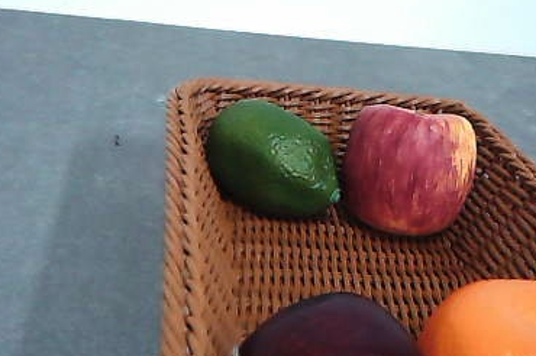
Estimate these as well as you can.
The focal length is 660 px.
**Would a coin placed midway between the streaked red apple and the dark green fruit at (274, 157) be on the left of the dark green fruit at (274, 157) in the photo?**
no

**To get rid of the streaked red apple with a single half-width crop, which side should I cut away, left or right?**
right

